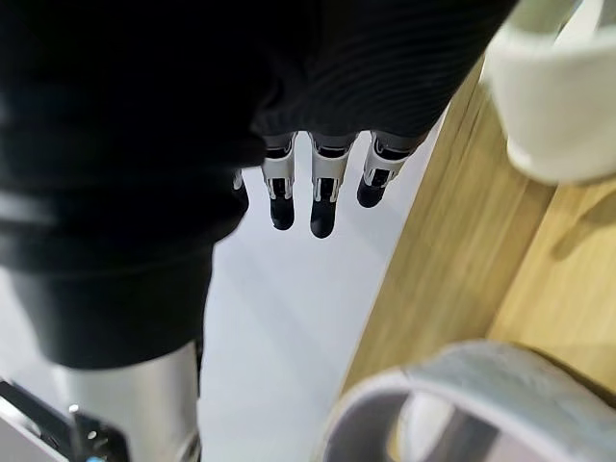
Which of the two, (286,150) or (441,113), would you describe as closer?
(441,113)

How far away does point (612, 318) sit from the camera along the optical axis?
117mm

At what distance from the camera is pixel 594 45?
8.6 centimetres

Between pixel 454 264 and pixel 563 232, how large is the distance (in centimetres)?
5.8

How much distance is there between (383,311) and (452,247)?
0.214 ft

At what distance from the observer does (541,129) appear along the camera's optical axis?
12.1 centimetres

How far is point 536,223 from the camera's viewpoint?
6.66 inches

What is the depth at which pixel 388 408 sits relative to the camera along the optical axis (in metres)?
0.157

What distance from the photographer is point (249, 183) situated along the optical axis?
30.0 cm

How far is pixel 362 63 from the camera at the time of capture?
0.169 ft

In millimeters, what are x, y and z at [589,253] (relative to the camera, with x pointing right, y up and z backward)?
(136, -6, -135)

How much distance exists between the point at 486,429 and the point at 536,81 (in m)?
0.176

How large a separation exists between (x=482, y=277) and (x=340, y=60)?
0.182 metres

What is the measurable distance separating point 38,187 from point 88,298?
18 mm

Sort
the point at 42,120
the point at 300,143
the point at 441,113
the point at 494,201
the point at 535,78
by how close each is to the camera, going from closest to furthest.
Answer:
the point at 42,120
the point at 441,113
the point at 535,78
the point at 494,201
the point at 300,143

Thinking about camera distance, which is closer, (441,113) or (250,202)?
(441,113)

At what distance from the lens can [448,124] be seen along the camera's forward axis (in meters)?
0.186

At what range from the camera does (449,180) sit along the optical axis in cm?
18.8

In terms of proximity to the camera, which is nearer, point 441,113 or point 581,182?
point 441,113

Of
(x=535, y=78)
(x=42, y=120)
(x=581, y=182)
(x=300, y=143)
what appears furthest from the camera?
(x=300, y=143)

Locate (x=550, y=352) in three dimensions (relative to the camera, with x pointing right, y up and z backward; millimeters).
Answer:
(104, -46, -119)

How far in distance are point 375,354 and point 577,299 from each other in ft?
0.411

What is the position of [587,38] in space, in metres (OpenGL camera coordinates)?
(0.104, 0.074, -0.100)
